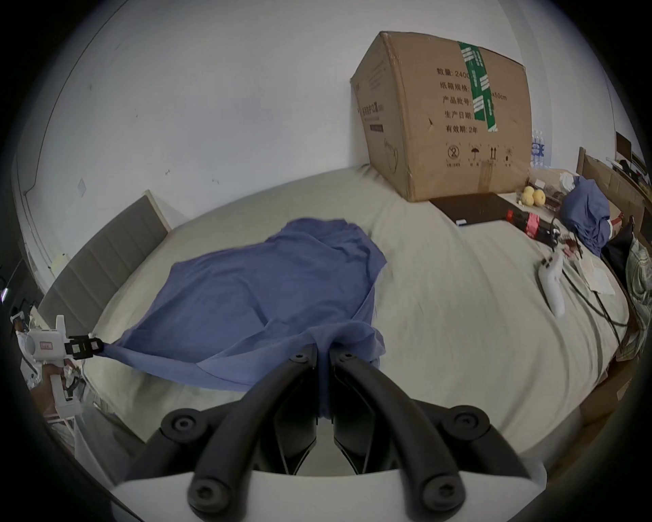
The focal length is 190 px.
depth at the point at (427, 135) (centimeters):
39.0
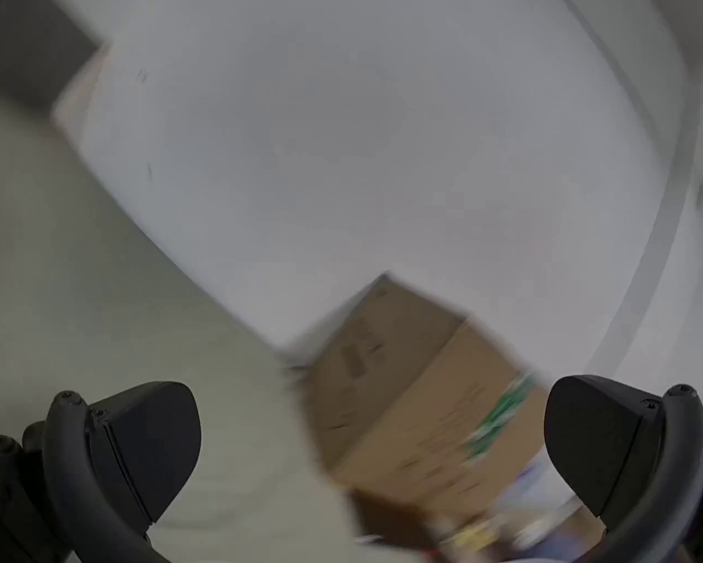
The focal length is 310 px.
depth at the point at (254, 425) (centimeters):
62.0
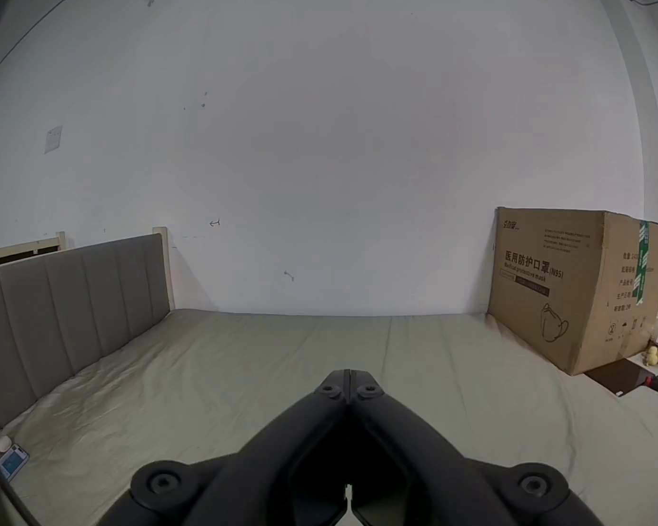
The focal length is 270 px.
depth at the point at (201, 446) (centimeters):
42.1
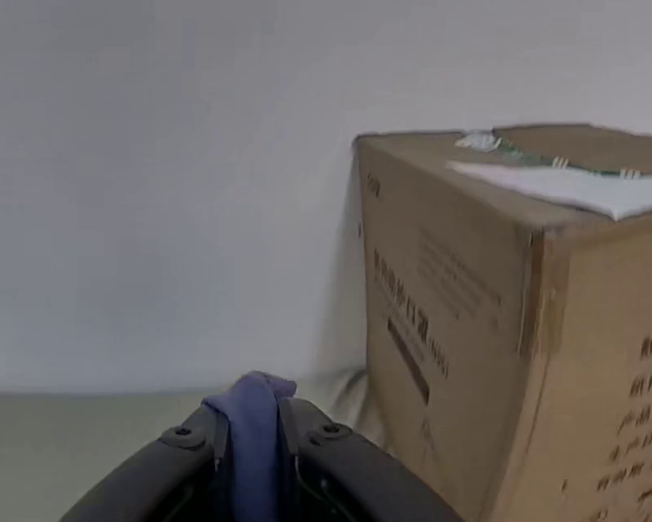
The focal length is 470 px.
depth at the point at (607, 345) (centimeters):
34.4
